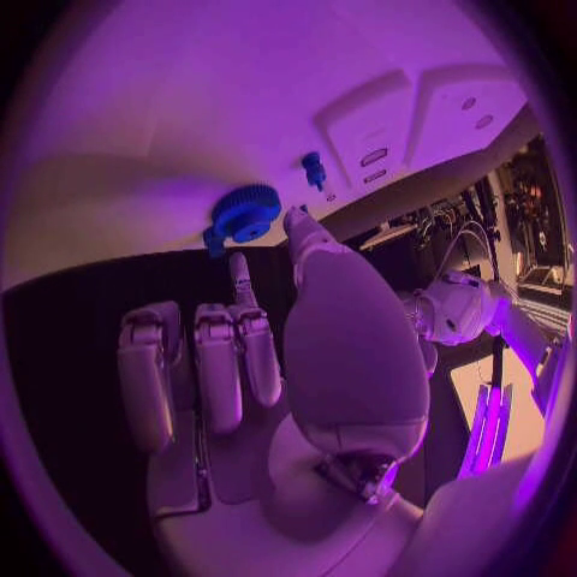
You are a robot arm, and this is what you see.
### I want to know how far pixel (x=272, y=204) is from the camera. Report lengths in centimeters.
12.3

### how far pixel (x=164, y=194) from pixel (x=179, y=147)
Report lengths in centimeters.
3.2

### Tell me whether pixel (x=164, y=194) is closer to the camera than pixel (x=281, y=206). Yes or no?
yes

### Please determine whether pixel (x=280, y=235) is closer to the camera than pixel (x=225, y=165). Yes or no?
no

### I'd like the distance from the camera to pixel (x=179, y=147). Report lengths in centimeters.
5.5

### Estimate the distance between the camera and pixel (x=287, y=137). Report lengths in centimeters.
7.7

